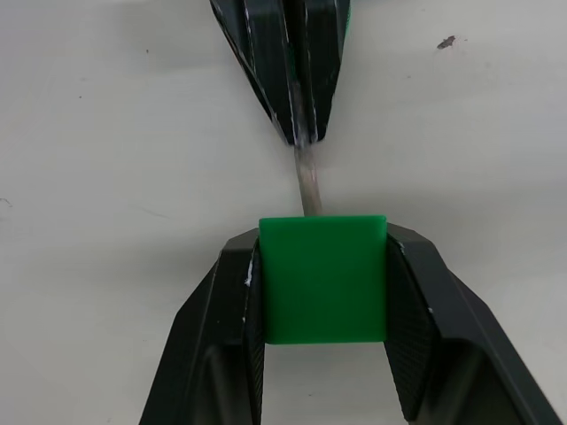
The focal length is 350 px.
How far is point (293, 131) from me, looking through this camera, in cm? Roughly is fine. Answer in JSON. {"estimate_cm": 9}
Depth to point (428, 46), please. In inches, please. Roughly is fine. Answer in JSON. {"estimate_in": 5}
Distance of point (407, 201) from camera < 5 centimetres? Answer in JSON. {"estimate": false}
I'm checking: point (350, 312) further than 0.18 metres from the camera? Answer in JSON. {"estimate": false}
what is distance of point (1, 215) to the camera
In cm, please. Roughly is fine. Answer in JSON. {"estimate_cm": 11}
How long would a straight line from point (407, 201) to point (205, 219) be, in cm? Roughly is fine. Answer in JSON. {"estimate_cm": 6}
